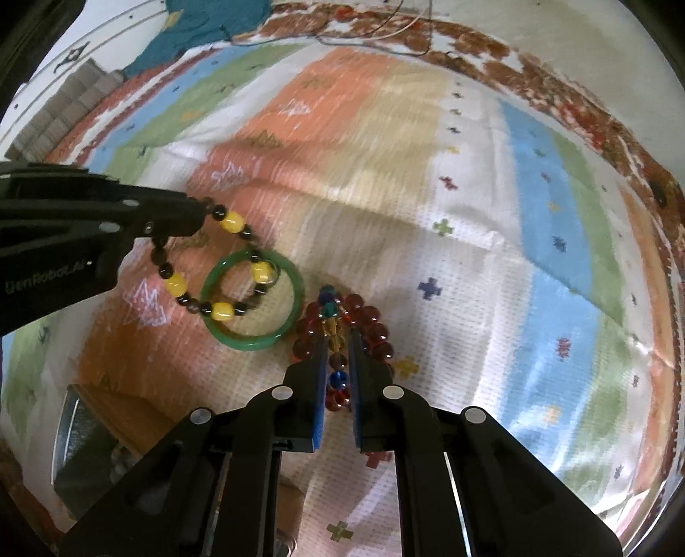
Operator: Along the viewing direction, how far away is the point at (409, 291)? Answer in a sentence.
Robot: It's roughly 17.6 cm from the lens.
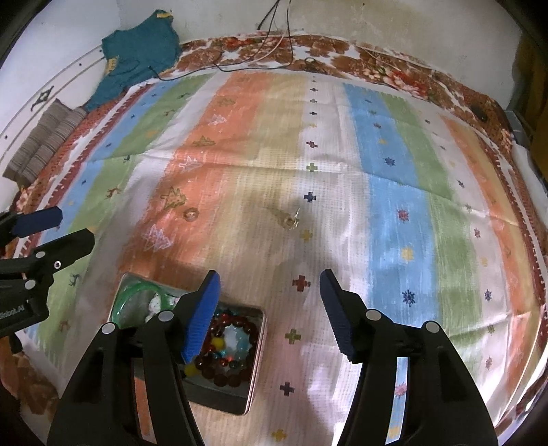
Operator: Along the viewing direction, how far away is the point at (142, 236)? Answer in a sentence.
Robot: It's roughly 24.4 cm from the lens.
